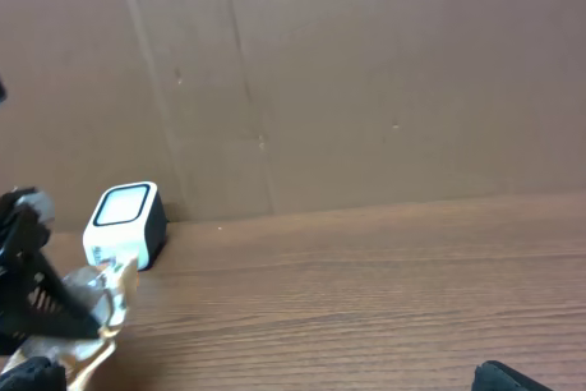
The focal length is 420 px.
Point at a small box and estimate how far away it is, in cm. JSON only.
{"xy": [124, 234], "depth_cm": 54.4}
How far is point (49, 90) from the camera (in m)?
0.655
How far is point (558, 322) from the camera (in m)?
0.342
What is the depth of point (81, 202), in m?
0.745
